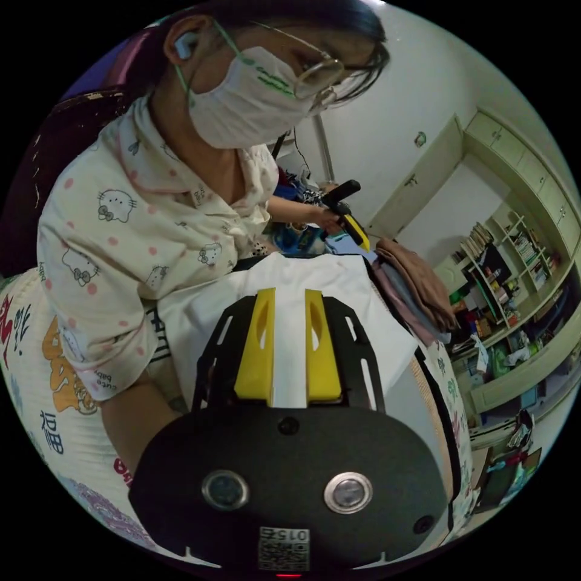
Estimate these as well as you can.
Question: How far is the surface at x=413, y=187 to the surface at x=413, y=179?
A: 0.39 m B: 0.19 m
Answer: B

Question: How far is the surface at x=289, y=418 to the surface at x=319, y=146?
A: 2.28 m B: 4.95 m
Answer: A

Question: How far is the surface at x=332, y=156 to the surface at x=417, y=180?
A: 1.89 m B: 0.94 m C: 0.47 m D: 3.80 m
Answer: A

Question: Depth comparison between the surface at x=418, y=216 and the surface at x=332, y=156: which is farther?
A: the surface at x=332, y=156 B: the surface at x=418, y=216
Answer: B

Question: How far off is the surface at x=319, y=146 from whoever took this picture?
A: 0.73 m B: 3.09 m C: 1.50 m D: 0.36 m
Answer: C

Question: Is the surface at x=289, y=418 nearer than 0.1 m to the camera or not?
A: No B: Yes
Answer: B

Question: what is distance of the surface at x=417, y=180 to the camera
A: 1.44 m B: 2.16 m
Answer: B

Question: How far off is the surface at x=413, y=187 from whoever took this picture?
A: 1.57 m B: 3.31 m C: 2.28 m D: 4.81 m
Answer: C

